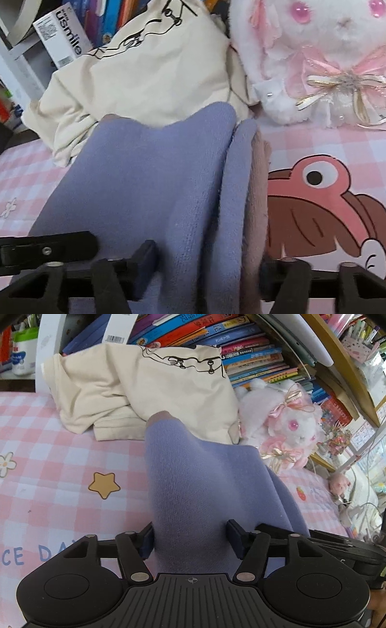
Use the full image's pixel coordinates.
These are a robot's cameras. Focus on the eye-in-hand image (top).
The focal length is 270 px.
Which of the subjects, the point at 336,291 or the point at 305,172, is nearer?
the point at 336,291

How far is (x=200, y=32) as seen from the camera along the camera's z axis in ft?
0.938

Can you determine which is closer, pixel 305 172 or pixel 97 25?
pixel 305 172

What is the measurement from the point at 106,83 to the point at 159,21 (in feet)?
0.338

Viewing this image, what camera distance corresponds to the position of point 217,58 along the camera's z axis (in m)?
0.273

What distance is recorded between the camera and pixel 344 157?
0.210 m

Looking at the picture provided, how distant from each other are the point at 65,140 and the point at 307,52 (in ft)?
1.019

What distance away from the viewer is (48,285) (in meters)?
0.069

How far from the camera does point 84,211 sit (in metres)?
0.162

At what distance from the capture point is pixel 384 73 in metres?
0.186

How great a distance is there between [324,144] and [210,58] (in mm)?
142

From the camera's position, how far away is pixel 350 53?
0.599ft

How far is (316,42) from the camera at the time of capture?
0.189 meters

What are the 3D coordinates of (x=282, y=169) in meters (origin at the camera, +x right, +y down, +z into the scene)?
(0.075, 0.010, 0.224)

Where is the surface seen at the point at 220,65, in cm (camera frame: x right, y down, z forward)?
(2.7, -9.3, 27.2)

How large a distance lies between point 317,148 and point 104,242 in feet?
0.615

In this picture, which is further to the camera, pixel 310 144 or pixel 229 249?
pixel 310 144

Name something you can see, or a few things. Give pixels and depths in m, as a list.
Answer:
- cream garment (142, 74): 0.318 m
